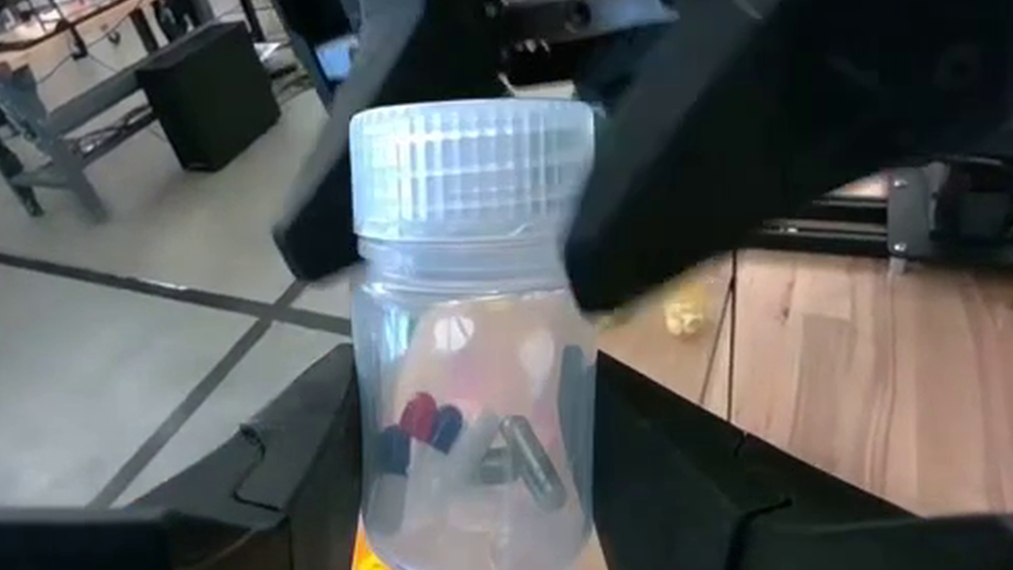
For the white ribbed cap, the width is 0.017 metres.
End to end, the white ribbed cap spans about 0.033 metres.
